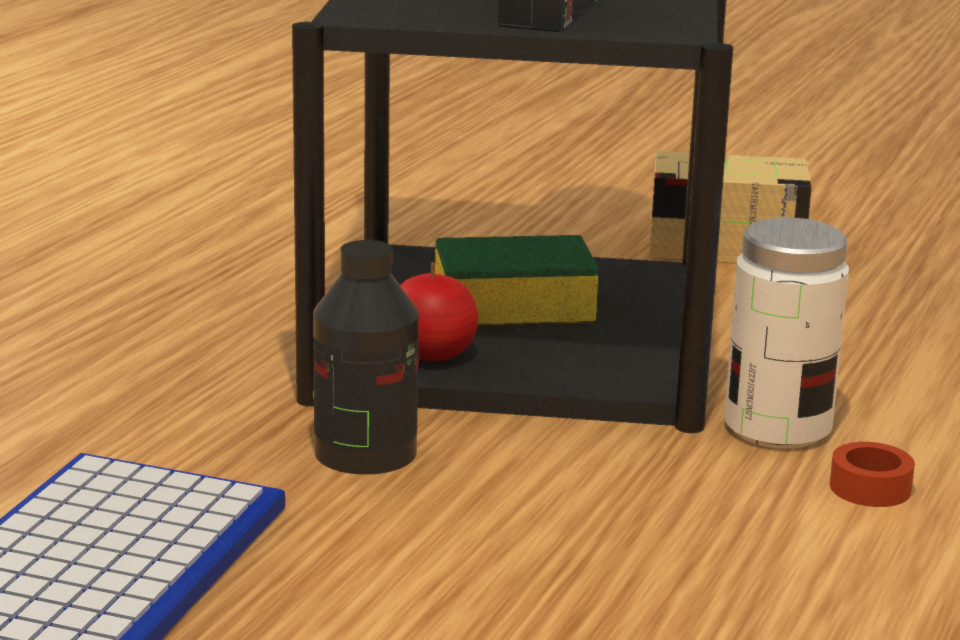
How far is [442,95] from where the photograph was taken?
6.234 ft

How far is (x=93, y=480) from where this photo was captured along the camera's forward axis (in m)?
1.076

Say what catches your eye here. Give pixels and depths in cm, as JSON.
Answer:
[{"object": "jar", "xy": [786, 332], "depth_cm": 114.1}]

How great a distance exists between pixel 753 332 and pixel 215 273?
1.498ft

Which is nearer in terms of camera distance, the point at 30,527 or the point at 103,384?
the point at 30,527

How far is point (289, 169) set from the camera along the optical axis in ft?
5.469

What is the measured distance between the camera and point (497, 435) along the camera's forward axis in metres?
1.183

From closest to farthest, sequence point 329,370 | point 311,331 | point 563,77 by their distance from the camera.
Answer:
point 329,370 < point 311,331 < point 563,77

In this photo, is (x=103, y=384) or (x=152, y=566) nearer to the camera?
(x=152, y=566)

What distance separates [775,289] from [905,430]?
0.477 ft

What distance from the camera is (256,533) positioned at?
3.444 ft

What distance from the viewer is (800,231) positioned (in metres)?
1.155

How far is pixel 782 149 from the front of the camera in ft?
5.771

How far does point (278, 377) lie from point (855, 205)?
0.588 m

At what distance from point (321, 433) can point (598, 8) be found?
1.032 ft

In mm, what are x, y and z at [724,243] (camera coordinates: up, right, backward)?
(58, 187, -1471)

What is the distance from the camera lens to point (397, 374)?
1112 mm

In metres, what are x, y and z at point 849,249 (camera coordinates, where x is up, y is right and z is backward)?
(0.055, 0.291, -1.513)
